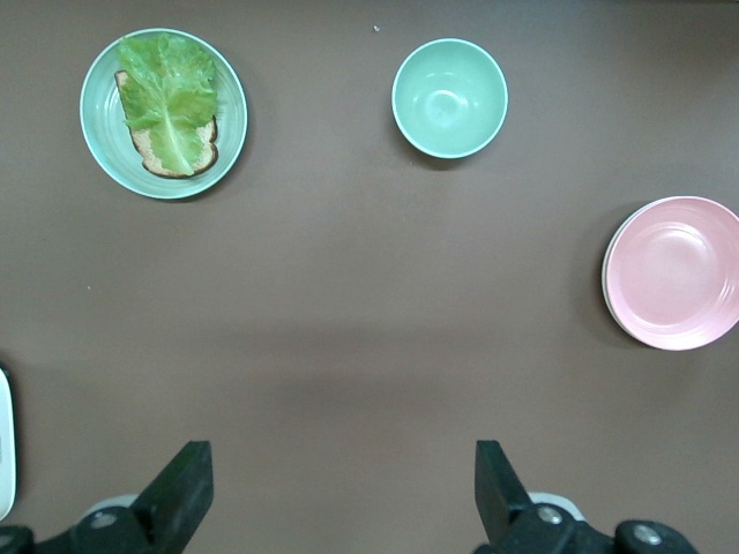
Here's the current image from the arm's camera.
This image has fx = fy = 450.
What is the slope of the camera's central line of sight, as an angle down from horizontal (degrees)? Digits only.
85
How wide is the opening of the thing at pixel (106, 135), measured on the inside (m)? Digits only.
0.190
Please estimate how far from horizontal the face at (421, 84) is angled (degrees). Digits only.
23
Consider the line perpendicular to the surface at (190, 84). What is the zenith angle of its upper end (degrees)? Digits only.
14
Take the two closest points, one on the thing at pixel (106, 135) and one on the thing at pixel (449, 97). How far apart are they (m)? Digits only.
0.178
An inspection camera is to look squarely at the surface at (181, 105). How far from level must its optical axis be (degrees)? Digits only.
73
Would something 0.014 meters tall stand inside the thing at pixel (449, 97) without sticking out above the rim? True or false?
True
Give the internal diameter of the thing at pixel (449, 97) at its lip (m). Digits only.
0.126
